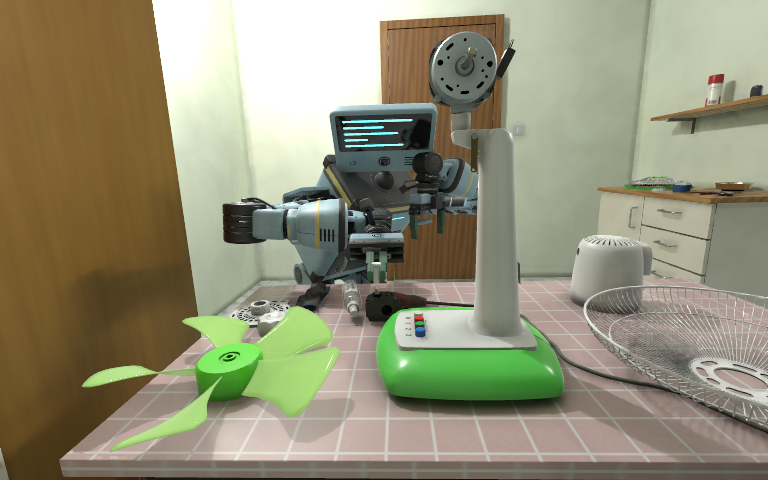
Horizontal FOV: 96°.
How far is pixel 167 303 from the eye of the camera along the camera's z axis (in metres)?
1.054

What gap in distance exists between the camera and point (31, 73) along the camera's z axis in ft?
2.228

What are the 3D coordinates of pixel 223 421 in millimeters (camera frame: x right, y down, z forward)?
(-178, 201, 386)

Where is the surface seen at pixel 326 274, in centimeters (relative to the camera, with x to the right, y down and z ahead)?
(-22.4, 13.4, 135.5)

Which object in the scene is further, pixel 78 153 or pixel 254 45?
pixel 254 45

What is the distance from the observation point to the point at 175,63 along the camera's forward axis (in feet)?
6.688

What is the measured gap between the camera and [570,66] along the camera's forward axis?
8.846 ft

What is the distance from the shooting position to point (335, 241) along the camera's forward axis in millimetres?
770

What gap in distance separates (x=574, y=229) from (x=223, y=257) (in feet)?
9.256

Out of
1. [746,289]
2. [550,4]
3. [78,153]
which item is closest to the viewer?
[78,153]

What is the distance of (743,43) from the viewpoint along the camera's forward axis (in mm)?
1889

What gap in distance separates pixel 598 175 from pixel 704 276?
142.9 centimetres

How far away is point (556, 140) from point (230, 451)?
10.111 ft

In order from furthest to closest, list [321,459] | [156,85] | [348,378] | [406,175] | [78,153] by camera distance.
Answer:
[406,175], [156,85], [78,153], [348,378], [321,459]

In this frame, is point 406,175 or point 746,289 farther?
point 746,289

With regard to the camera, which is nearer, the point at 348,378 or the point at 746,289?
the point at 348,378

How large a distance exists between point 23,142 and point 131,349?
1.758 feet

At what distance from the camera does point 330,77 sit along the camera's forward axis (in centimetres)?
280.7

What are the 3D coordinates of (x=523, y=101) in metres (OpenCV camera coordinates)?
(1.109, -1.101, 2.765)

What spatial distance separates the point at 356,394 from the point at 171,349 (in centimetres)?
90.5

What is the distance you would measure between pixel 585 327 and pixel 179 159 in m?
2.228

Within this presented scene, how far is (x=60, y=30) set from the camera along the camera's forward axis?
73.9 centimetres

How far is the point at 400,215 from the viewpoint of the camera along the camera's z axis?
1.264 metres
